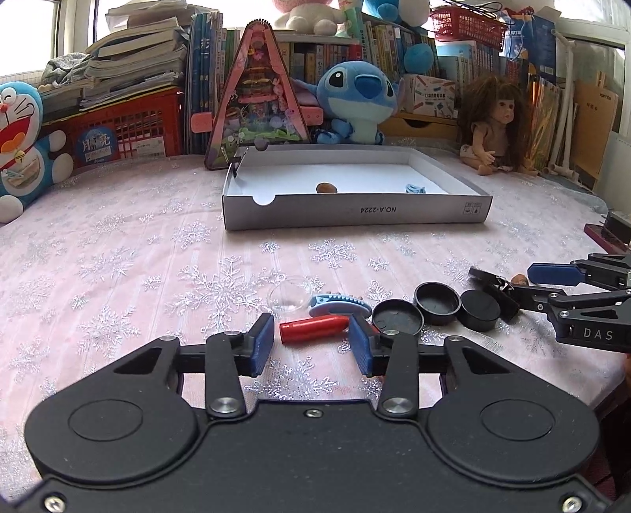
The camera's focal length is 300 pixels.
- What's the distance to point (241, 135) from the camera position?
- 43.7 cm.
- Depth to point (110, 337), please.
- 14.8 cm.
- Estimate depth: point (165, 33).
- 36.2 cm.
